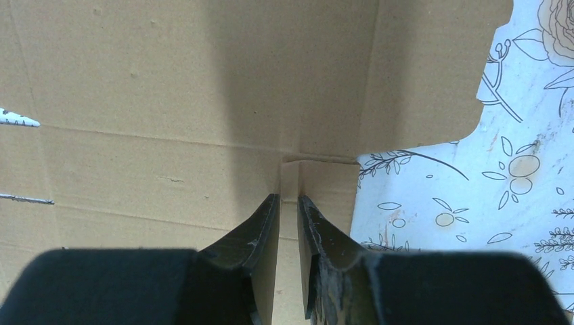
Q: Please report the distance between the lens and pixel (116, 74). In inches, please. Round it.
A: I'd estimate 5 in.
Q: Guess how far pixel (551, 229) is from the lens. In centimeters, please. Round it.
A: It's 14 cm away.
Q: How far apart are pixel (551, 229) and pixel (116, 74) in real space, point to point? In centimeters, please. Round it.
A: Close to 22 cm.
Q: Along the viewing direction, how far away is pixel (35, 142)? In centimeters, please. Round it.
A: The depth is 16 cm.
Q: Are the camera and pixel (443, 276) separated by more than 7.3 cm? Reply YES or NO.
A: NO.
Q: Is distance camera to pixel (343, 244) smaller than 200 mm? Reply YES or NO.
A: YES.
